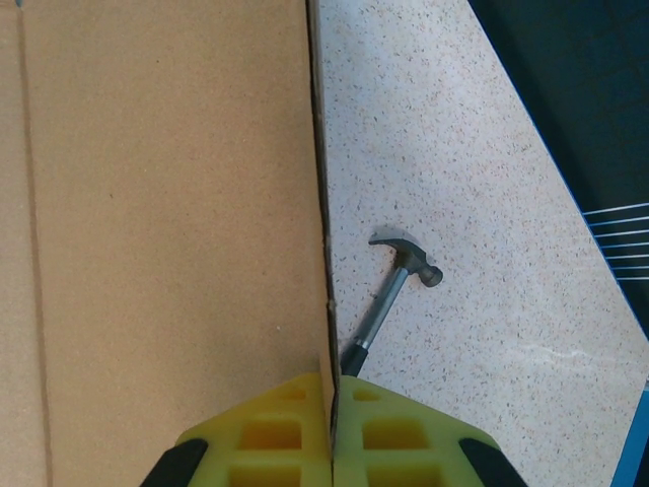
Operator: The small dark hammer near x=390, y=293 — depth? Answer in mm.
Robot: 296 mm.
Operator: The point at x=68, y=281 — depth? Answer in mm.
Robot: 174 mm.
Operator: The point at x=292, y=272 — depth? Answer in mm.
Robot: 118 mm.
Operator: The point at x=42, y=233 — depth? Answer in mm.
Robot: 181 mm.
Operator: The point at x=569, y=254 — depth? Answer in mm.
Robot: 443 mm.
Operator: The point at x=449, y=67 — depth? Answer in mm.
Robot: 365 mm.
